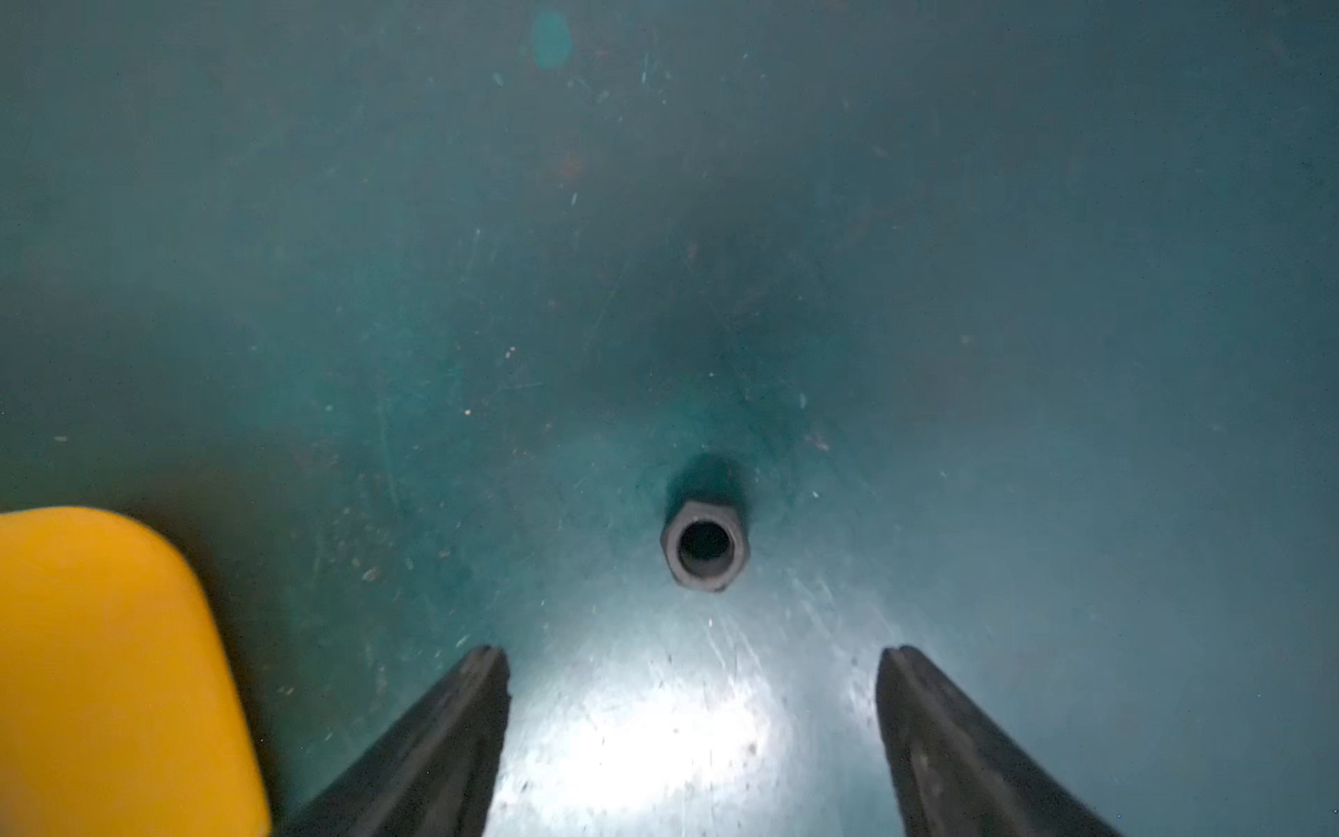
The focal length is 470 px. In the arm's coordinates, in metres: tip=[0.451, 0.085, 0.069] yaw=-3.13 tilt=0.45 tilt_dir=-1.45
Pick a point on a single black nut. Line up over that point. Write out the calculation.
Single black nut: at (705, 545)
Spot straight below the gripper: (687, 596)
Gap right in the image ≈ 0.005 m
Gap up in the image ≈ 0.011 m
Image right, in the arm's axes = (cos(yaw), sin(yaw)) = (cos(-3.13), sin(-3.13)) = (-1.000, -0.012)
Image up, in the arm's axes = (-sin(yaw), cos(yaw)) = (0.012, -1.000)
Move = gap right × image right + gap up × image up = 0.005 × (-1.000, -0.012) + 0.011 × (0.012, -1.000) = (-0.005, -0.011) m
New position = tip + move = (0.451, 0.085) + (-0.005, -0.011) = (0.446, 0.074) m
Length of the move = √((-0.005)² + (-0.011)²) = 0.012 m
Lined up before moving (within 0.02 m)? 0.012 < 0.02, so yes
